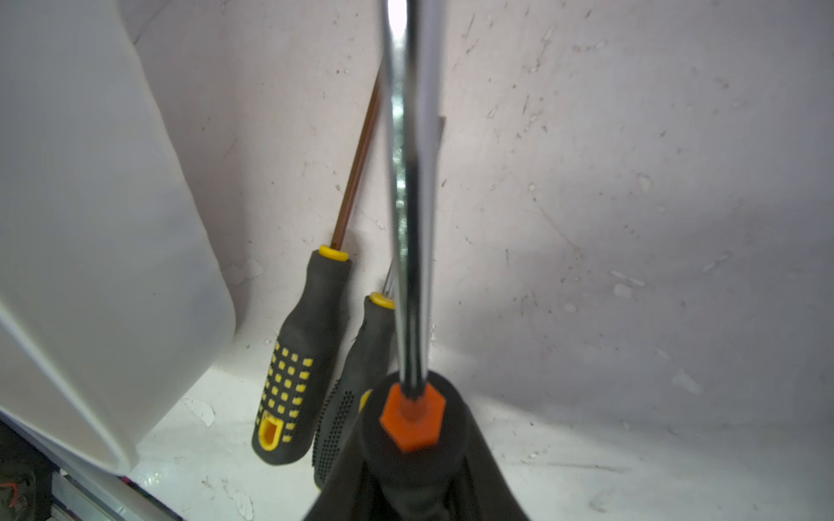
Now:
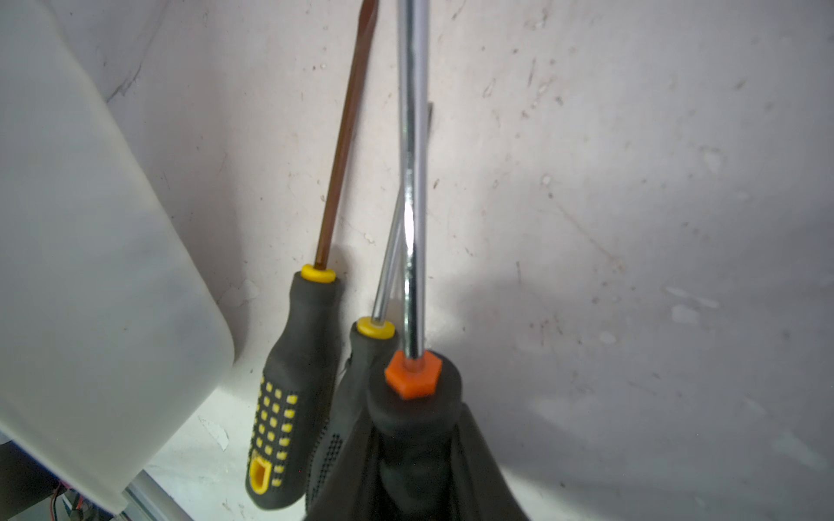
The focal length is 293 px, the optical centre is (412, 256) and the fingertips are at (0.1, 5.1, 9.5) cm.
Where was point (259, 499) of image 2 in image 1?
[268, 455]
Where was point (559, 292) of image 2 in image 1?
[536, 274]
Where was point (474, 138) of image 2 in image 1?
[478, 149]
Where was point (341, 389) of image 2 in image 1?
[352, 353]
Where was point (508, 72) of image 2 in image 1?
[508, 102]
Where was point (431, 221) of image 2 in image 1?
[438, 213]
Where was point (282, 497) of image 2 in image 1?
[291, 452]
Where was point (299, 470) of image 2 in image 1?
[307, 429]
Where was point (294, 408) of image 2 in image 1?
[309, 370]
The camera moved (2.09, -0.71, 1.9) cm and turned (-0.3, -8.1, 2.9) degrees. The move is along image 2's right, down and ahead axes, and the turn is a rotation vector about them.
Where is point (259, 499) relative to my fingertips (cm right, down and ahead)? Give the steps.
Match in image 1: (268, 455)
Lens distortion: small
Corrected for the turn = (268, 455) rotated by (0.3, 8.1, -2.9) degrees = (326, 448)
Shift in x = 326 - 259 = 67 px
Pixels from centre = 326 - 412 = -86 px
Depth = (focal length * move right - pixels from centre * move ahead) / shift = (293 * 2.09 - (-86) * 1.9) / 67 = (612.37 - (-163.4)) / 67 = 775.77 / 67 = 11.6 cm
Right of the camera: about -6.1 cm
Down from the camera: about 9.0 cm
Offset = (right, down, depth) - fingertips = (-6.1, 9.0, 11.6) - (0.1, 5.1, 9.5) = (-6.2, 3.9, 2.1) cm
Would the fingertips close on that exact spot? no
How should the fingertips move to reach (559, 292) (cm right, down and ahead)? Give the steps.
Match in image 1: (536, 274)
Lens distortion: small
Corrected for the turn = (536, 274) rotated by (0.3, 8.1, -2.9) degrees = (589, 266)
Shift in x = 589 - 559 = 30 px
Pixels from centre = 589 - 412 = 177 px
Depth = (focal length * move right - pixels from centre * move ahead) / shift = (293 * 2.09 - 177 * 1.9) / 30 = (612.37 - 336.3) / 30 = 276.07 / 30 = 9.2 cm
Right of the camera = (x - centre x) * depth / focal length = (559 - 412) * 9.2 / 293 = 4.6 cm
Down from the camera = (y - centre y) * depth / focal length = (292 - 256) * 9.2 / 293 = 1.1 cm
Offset = (right, down, depth) - fingertips = (4.6, 1.1, 9.2) - (0.1, 5.1, 9.5) = (4.5, -4.0, -0.3) cm
Would the fingertips close on that exact spot? no
